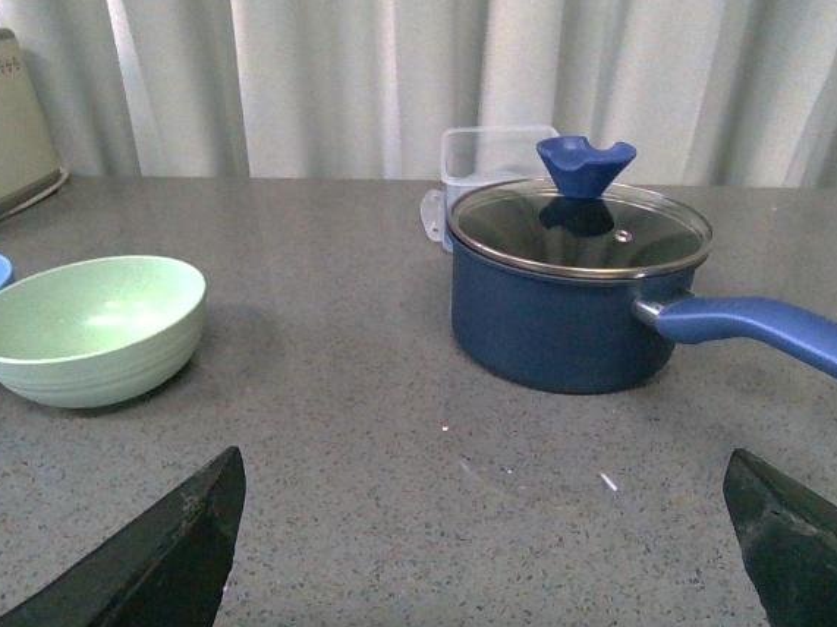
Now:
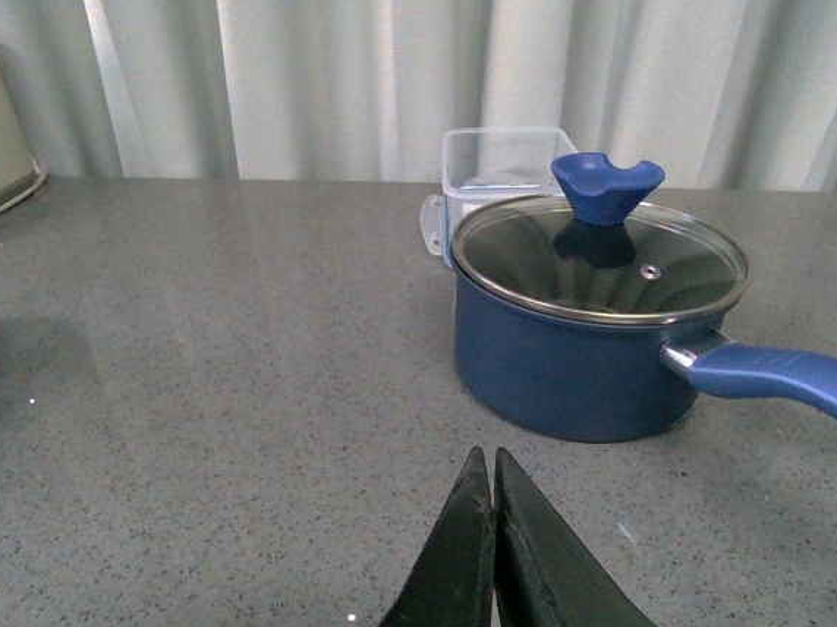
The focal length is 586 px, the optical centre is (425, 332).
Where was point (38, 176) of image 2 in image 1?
[62, 175]
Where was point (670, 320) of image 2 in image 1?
[640, 274]
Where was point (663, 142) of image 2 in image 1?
[650, 141]
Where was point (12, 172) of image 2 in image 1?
[39, 169]
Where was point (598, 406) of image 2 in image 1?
[579, 357]
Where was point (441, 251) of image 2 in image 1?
[440, 236]
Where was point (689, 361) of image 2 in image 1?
[657, 311]
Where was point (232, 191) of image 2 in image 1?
[243, 187]
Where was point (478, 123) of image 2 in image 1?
[475, 123]
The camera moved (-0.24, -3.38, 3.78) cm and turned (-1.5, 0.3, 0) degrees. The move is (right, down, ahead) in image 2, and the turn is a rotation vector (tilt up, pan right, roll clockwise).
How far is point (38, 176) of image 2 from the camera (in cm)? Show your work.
In image 1: (62, 175)
Lens distortion: small
Without the rotation = (62, 175) rotated by (1.5, -0.3, 0) degrees = (55, 158)
Parallax in y = 158 − 176 = -18 px
Pixels from centre = 158 − 332 = -174 px
Depth = (focal length × move down − pixels from centre × move ahead) ÷ parallax = (586 × (-3.38) − (-174) × 3.78) ÷ (-18) = (-1980.68 − (-657.72)) ÷ (-18) = -1322.96 ÷ (-18) = 73.5 cm
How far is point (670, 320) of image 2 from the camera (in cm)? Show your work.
In image 1: (640, 274)
Lens distortion: small
Without the rotation = (640, 274) rotated by (1.5, -0.3, 0) degrees = (637, 259)
Parallax in y = 259 − 320 = -61 px
Pixels from centre = 259 − 332 = -73 px
Depth = (focal length × move down − pixels from centre × move ahead) ÷ parallax = (586 × (-3.38) − (-73) × 3.78) ÷ (-61) = (-1980.68 − (-275.94)) ÷ (-61) = -1704.74 ÷ (-61) = 27.9 cm
